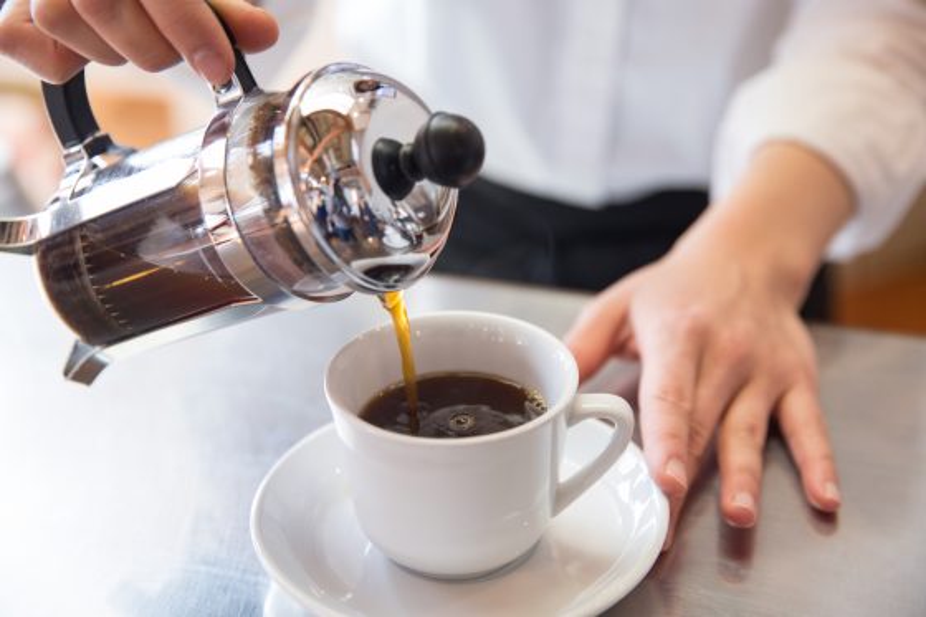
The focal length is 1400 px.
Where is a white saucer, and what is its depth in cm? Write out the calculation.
Pixel: (384, 588)
Edge pixels: (255, 545), (662, 541)
Span in the image = √((662 - 255)² + (545 - 541)²) = 407 px
Physical span ≈ 14.9 cm
Distance from the camera = focal length × physical span / span in the image = 1400 × 14.9 / 407 = 51.3 cm
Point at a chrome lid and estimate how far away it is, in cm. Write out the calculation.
Pixel: (371, 176)
Edge pixels: (334, 65), (405, 286)
Span in the image = √((405 - 334)² + (286 - 65)²) = 232 px
Physical span ≈ 7.8 cm
Distance from the camera = focal length × physical span / span in the image = 1400 × 7.8 / 232 = 47.1 cm
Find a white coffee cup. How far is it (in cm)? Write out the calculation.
Pixel: (467, 472)
Edge pixels: (351, 488), (622, 399)
Span in the image = √((622 - 351)² + (488 - 399)²) = 285 px
Physical span ≈ 10.0 cm
Distance from the camera = focal length × physical span / span in the image = 1400 × 10.0 / 285 = 49.1 cm
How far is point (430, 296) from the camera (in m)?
0.723
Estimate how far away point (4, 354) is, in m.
0.684
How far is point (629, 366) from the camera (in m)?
0.651
